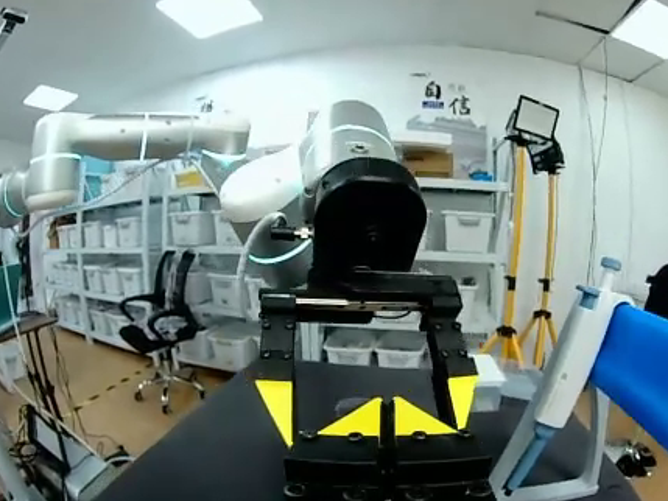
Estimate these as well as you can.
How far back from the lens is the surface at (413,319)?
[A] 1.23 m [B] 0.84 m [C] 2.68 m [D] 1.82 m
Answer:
D
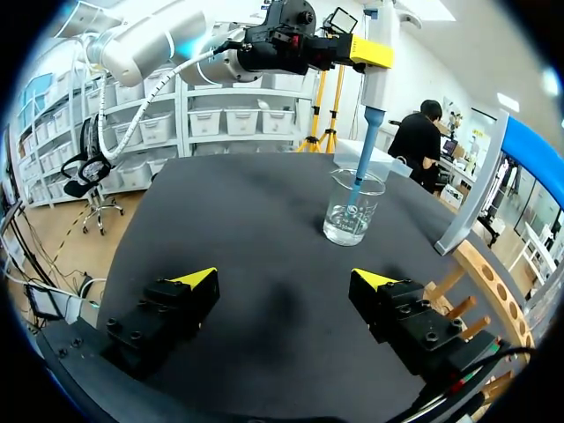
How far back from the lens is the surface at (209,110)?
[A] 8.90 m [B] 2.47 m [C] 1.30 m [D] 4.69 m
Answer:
C
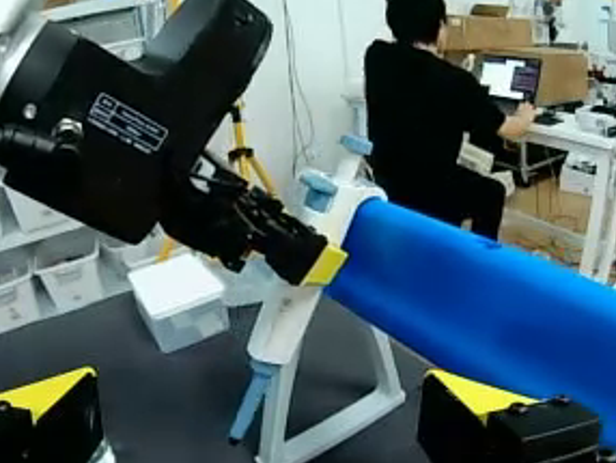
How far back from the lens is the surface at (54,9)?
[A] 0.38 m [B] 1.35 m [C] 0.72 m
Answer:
B
